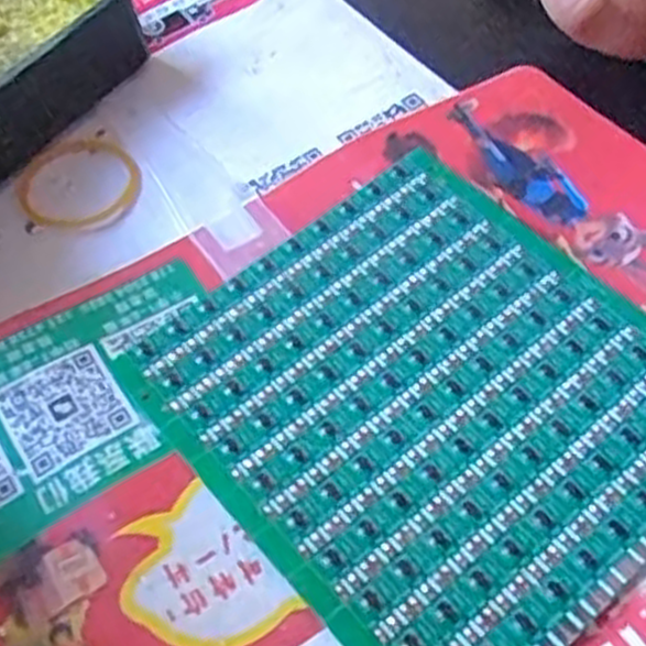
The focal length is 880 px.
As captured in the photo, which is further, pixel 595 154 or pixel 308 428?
pixel 595 154

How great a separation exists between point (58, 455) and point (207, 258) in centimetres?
5.9

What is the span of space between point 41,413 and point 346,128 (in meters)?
0.111

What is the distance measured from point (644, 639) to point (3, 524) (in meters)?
0.120

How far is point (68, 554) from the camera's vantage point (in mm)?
168

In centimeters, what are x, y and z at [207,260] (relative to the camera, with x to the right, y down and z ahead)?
(-2.8, -1.5, 20.9)

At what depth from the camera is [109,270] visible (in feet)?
0.686

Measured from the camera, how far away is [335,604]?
0.526ft

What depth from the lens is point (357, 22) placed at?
25.9 centimetres

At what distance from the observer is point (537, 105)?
0.238 m

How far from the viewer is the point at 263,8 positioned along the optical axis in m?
0.267

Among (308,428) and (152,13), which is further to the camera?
(152,13)

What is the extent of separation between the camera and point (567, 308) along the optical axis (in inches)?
7.67

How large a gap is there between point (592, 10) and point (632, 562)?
0.122m

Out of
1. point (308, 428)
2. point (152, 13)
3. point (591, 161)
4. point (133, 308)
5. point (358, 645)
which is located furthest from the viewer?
point (152, 13)

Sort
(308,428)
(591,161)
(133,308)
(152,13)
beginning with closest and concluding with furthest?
(308,428) → (133,308) → (591,161) → (152,13)

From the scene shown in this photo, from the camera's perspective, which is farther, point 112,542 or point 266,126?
point 266,126

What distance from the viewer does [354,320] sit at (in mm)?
195

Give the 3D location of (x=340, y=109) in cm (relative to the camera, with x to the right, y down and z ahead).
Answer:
(0.5, -5.9, 24.1)

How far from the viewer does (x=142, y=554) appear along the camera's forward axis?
167 mm

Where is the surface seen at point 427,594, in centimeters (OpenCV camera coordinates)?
(1.8, 4.8, 16.1)

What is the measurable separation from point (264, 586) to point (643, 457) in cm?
7.7

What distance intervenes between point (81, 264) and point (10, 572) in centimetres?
7.6
